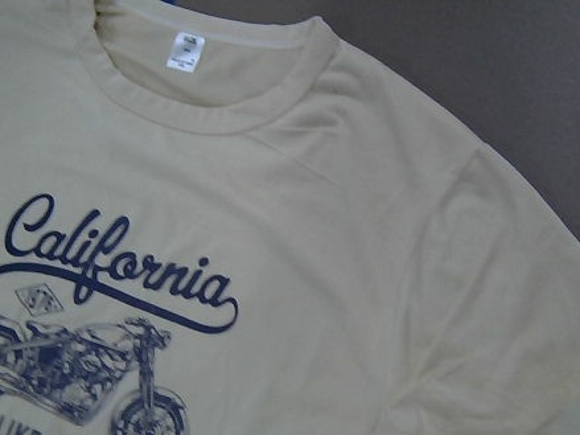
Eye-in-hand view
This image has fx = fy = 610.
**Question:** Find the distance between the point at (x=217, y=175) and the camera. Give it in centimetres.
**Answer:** approximately 39.7cm

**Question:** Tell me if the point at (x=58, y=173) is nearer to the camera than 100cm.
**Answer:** yep

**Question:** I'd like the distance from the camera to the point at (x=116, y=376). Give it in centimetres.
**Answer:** approximately 38.7cm

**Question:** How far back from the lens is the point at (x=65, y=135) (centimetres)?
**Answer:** approximately 42.9cm

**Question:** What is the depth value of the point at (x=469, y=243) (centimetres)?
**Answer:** approximately 34.9cm

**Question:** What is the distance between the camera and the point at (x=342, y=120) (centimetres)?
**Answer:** approximately 38.4cm

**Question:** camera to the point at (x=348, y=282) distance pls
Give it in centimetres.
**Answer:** approximately 36.2cm

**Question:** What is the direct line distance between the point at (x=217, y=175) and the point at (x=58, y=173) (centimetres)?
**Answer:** approximately 11.3cm

